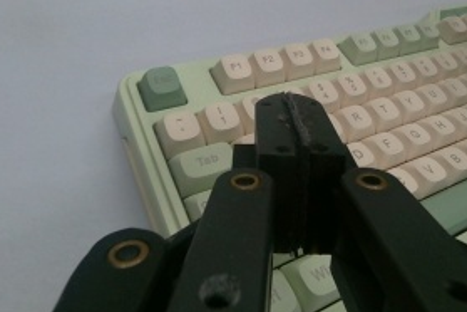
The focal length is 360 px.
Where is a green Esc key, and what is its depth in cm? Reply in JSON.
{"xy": [159, 88], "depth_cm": 16.4}
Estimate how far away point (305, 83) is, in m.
0.196
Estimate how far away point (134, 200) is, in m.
0.167
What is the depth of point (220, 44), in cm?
25.8
